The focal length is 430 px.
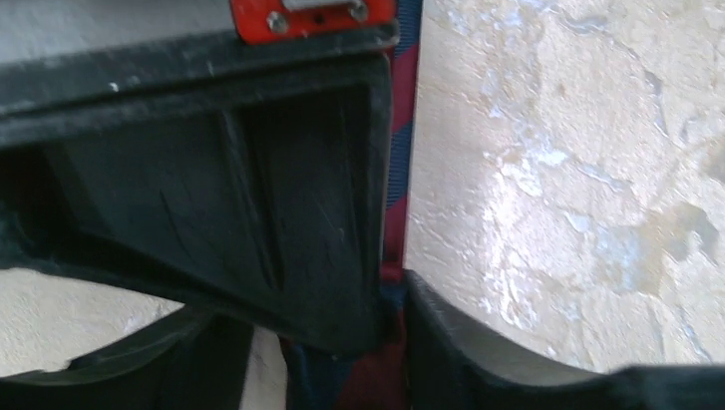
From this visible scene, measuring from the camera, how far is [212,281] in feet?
0.276

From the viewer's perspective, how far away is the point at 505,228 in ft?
0.521

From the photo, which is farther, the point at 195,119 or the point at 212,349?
the point at 212,349

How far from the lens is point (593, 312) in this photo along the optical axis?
156 millimetres

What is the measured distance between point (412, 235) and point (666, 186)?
98mm

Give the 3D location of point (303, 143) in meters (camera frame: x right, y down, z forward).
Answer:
(-0.010, -0.010, 0.073)

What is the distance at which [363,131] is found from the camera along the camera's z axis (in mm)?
68

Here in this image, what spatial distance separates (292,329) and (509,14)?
0.146m

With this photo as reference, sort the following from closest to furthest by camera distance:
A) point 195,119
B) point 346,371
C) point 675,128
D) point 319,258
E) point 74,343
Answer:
point 195,119 → point 319,258 → point 346,371 → point 74,343 → point 675,128

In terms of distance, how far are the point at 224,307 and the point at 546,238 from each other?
0.120 metres

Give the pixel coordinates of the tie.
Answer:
(349, 395)

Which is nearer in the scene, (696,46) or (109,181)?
(109,181)

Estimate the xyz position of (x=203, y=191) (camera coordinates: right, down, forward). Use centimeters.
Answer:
(-2.7, -0.2, 7.3)

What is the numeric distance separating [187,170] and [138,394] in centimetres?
3.5

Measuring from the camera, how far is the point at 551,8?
17.1 centimetres

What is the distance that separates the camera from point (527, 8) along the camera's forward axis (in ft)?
0.560

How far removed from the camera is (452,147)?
0.532 feet

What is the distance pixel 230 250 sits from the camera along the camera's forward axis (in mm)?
81
